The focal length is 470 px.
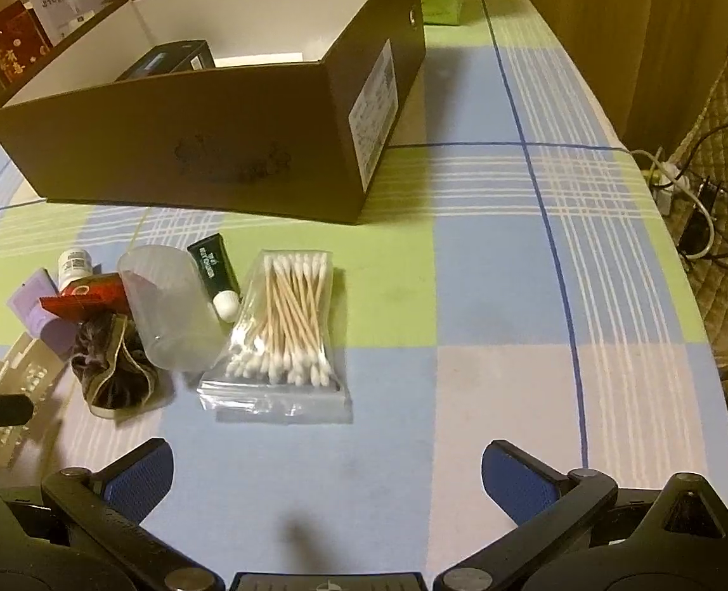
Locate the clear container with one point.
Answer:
(167, 307)

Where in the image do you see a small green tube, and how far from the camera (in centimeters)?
[214, 272], 28.5 centimeters

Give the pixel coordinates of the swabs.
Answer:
[284, 326]

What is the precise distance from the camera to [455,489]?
0.202 m

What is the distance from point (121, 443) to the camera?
9.20 inches

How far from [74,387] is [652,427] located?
1.114ft

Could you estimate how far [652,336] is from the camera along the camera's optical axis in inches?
9.20

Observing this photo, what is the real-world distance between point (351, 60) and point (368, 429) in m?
0.200

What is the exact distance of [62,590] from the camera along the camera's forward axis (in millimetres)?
43

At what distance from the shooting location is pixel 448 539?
189 mm

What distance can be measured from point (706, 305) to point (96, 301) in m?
0.774

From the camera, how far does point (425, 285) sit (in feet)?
0.900

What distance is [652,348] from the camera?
23.0 cm

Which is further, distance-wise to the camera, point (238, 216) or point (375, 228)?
point (238, 216)

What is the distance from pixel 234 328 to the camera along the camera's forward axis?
0.244 metres

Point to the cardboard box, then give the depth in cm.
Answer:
(214, 146), 28.0 cm

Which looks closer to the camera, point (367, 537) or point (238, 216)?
point (367, 537)

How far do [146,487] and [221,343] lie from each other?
155 mm

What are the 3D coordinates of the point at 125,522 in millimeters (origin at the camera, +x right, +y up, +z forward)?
(-39, -38, 65)

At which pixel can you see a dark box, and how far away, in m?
[167, 61], 0.423 m

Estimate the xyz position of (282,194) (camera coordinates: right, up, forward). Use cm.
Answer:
(-5.3, 6.7, 30.4)
